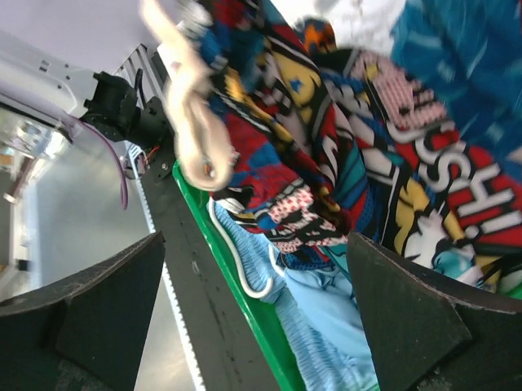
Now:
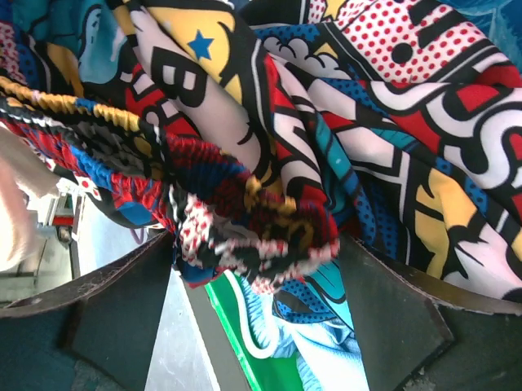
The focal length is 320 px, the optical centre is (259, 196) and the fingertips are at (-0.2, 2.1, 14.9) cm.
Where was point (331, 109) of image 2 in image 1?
[360, 135]
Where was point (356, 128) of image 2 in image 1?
[373, 149]
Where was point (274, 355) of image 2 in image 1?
[263, 299]
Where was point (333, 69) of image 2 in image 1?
[365, 110]
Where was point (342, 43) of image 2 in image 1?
[375, 97]
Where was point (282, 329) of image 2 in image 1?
[275, 278]
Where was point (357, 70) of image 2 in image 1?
[379, 115]
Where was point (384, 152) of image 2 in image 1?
[386, 166]
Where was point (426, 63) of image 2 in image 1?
[416, 120]
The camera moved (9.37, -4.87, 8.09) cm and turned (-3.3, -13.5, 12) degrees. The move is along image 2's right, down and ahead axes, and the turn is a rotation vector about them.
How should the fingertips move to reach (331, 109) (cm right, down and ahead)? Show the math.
Same point in image 1: (360, 135)
Lens distortion: small
Corrected for the turn = (360, 135) rotated by (3.3, 13.5, -12) degrees = (434, 77)
Parallax in x = 434 - 331 = 103 px
Pixels from centre = 434 - 259 = 175 px
Depth = (focal length * move right - pixels from centre * move ahead) / parallax = (320 * 9.37 - 175 * 8.09) / 103 = (2998.4 - 1415.75) / 103 = 1582.65 / 103 = 15.4 cm
Right of the camera = (x - centre x) * depth / focal length = (331 - 259) * 15.4 / 320 = 3.5 cm
Down from the camera = (y - centre y) * depth / focal length = (109 - 196) * 15.4 / 320 = -4.2 cm
From the fingertips = (right, down, depth) - fingertips = (3.5, -4.2, 15.4) - (-0.2, 2.1, 14.9) = (3.7, -6.3, 0.5) cm
Between the fingers? no
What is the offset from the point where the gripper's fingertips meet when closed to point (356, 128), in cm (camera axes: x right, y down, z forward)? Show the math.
Same point in image 1: (373, 149)
Lens distortion: small
Corrected for the turn = (373, 149) rotated by (3.3, 13.5, -12) degrees = (453, 89)
Parallax in x = 453 - 356 = 97 px
Pixels from centre = 453 - 259 = 194 px
Depth = (focal length * move right - pixels from centre * move ahead) / parallax = (320 * 9.37 - 194 * 8.09) / 97 = (2998.4 - 1569.46) / 97 = 1428.94 / 97 = 14.7 cm
Right of the camera = (x - centre x) * depth / focal length = (356 - 259) * 14.7 / 320 = 4.5 cm
Down from the camera = (y - centre y) * depth / focal length = (128 - 196) * 14.7 / 320 = -3.1 cm
From the fingertips = (right, down, depth) - fingertips = (4.5, -3.1, 14.7) - (-0.2, 2.1, 14.9) = (4.7, -5.2, -0.2) cm
Between the fingers? no
